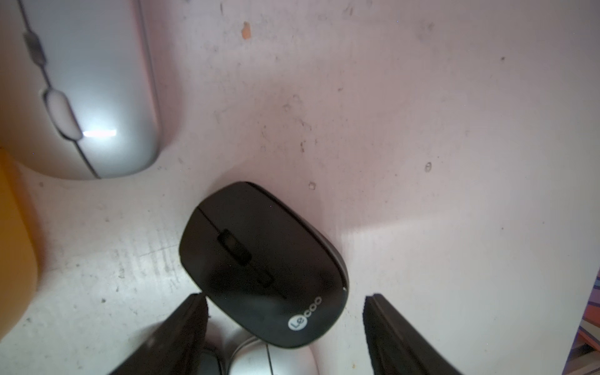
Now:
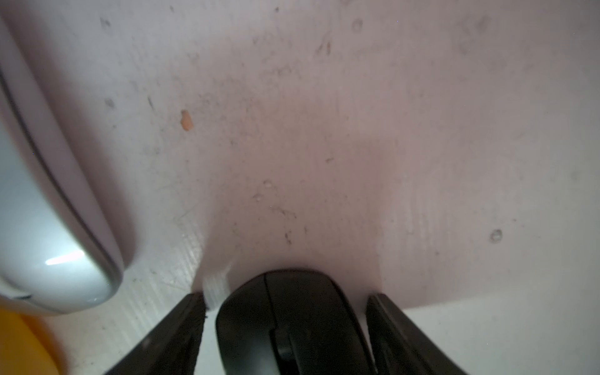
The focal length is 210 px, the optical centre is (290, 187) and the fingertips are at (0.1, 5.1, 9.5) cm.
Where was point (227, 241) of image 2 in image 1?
[255, 141]
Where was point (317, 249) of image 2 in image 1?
[321, 159]
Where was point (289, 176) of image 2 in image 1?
[312, 95]
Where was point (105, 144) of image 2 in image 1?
[172, 31]
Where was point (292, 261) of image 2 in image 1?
[302, 167]
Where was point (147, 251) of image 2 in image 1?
[182, 138]
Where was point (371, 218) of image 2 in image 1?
[360, 141]
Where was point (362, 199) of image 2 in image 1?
[356, 124]
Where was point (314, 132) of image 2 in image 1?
[333, 66]
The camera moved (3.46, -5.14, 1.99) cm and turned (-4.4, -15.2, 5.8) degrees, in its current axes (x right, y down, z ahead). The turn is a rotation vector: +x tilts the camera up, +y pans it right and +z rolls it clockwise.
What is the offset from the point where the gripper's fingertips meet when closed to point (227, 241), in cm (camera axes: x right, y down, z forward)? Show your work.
In image 1: (255, 141)
Lens distortion: small
Without the rotation = (255, 141) rotated by (4.4, 15.2, -5.8) degrees = (306, 125)
Disparity in y = 125 - 241 = -116 px
Pixels from centre = 125 - 187 = -62 px
Depth = (focal length · move down - pixels from centre · move ahead) / disparity = (210 · (-5.14) - (-62) · 1.99) / (-116) = (-1079.4 - (-123.38)) / (-116) = -956.02 / (-116) = 8.2 cm
Right of the camera = (x - centre x) · depth / focal length = (227 - 290) · 8.2 / 210 = -2.5 cm
Down from the camera = (y - centre y) · depth / focal length = (241 - 187) · 8.2 / 210 = 2.1 cm
Offset = (right, down, depth) - fingertips = (-2.5, 2.1, 8.2) - (0.1, 5.1, 9.5) = (-2.6, -3.0, -1.3) cm
Is that point where the fingertips would close? no
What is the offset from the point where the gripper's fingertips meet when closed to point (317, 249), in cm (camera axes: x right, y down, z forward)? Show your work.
In image 1: (321, 159)
Lens distortion: small
Without the rotation = (321, 159) rotated by (4.4, 15.2, -5.8) degrees = (378, 133)
Disparity in y = 133 - 249 = -116 px
Pixels from centre = 133 - 187 = -54 px
Depth = (focal length · move down - pixels from centre · move ahead) / disparity = (210 · (-5.14) - (-54) · 1.99) / (-116) = (-1079.4 - (-107.46)) / (-116) = -971.94 / (-116) = 8.4 cm
Right of the camera ≈ 1.1 cm
Down from the camera ≈ 2.3 cm
Offset = (right, down, depth) - fingertips = (1.1, 2.3, 8.4) - (0.1, 5.1, 9.5) = (1.0, -2.8, -1.1) cm
Is that point where the fingertips would close? no
